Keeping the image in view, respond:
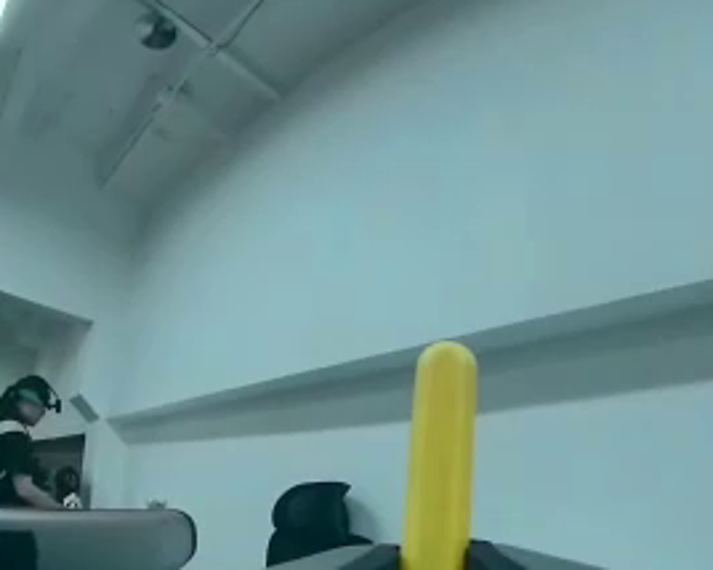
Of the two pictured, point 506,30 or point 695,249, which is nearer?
point 695,249

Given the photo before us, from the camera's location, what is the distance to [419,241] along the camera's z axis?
1096mm

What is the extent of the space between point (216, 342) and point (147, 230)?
182.5 centimetres

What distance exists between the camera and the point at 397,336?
101.4cm

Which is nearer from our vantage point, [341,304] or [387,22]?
[341,304]

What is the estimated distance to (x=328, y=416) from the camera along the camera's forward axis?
4.157 feet

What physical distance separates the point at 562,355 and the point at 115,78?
2.827 meters

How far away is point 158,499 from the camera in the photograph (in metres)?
1.862

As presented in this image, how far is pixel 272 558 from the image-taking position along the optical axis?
1084mm

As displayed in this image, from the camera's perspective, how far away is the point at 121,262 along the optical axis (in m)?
2.875

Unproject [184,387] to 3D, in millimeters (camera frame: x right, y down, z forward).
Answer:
(-762, 424, 1711)

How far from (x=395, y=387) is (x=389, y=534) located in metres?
0.415

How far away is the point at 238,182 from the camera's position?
6.923 feet

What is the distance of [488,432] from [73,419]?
3074 millimetres

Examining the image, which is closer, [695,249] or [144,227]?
[695,249]

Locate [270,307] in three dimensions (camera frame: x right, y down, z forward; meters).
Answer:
(-0.309, 0.077, 1.458)

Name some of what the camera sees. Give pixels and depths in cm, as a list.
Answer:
- yellow-handled screwdriver (434, 539): 9.4 cm

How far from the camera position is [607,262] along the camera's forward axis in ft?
2.361
